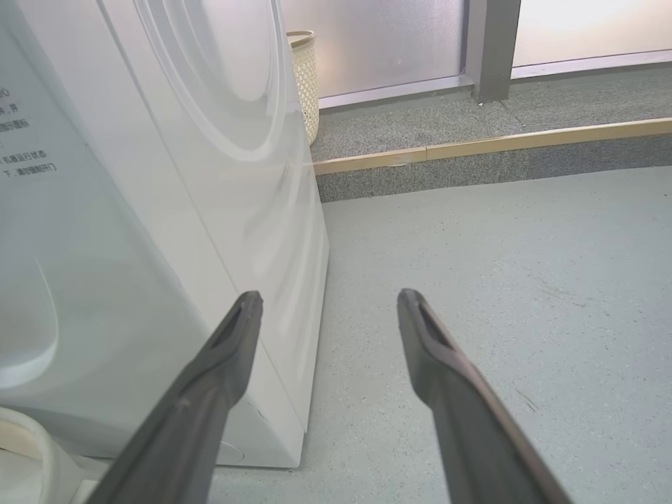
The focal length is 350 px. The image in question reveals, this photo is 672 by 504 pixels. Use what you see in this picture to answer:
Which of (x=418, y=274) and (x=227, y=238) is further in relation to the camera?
(x=418, y=274)

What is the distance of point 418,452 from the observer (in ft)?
1.484

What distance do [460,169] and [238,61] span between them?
2.307 feet

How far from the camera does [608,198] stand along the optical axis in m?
0.799

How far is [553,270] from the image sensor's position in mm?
660

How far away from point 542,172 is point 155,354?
0.959m

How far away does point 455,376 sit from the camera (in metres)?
0.075

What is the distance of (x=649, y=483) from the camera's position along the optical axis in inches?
15.28

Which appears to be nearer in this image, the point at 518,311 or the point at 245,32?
the point at 245,32

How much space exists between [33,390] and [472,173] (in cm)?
93.0

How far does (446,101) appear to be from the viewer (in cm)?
102.8

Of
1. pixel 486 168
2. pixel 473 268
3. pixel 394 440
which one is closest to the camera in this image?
pixel 394 440

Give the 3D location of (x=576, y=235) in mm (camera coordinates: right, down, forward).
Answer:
(504, -34, 724)

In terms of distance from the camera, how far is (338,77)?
1.062m

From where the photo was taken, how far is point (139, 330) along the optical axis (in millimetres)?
241

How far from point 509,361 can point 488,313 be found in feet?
0.319

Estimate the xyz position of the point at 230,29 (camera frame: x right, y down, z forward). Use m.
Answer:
(-0.096, -0.202, 0.304)

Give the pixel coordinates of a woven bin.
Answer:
(304, 78)

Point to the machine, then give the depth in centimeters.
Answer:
(128,244), 18.9 centimeters
